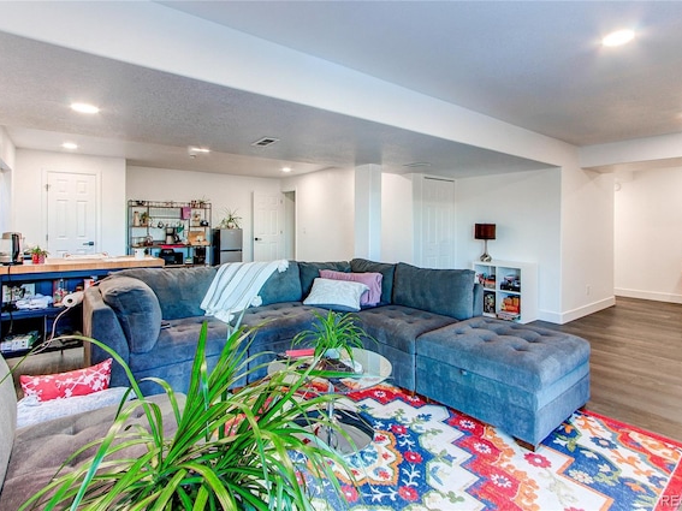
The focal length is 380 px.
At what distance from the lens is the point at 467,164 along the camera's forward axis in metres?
4.87

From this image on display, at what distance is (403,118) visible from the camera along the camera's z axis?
3212 mm

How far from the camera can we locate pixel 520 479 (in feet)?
6.16

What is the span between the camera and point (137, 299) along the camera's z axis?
2652 mm

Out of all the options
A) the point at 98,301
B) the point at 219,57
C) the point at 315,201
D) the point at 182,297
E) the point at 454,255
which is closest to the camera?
the point at 219,57

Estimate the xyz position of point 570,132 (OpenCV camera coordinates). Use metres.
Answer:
(2.79, -1.49, 4.48)

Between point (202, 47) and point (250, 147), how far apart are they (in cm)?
182

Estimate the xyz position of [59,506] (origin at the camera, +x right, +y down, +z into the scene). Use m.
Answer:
(-0.74, 0.66, 1.02)

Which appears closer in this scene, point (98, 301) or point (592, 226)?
point (98, 301)

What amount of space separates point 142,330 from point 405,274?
243 cm

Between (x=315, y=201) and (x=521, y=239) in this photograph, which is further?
(x=315, y=201)

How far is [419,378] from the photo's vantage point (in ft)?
9.05

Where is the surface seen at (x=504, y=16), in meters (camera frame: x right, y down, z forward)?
(0.92, -1.34, 2.08)

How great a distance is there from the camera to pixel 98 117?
9.84 ft

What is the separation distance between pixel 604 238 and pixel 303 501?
6.76 metres

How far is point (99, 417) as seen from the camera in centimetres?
159

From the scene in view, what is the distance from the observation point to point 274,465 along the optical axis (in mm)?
691

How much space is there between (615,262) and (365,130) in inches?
255

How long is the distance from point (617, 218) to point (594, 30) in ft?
20.2

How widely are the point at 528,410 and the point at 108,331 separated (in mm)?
2681

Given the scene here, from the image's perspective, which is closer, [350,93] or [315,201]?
[350,93]

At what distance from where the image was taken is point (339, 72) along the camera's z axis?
281 centimetres

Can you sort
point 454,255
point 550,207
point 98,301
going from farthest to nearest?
point 454,255
point 550,207
point 98,301
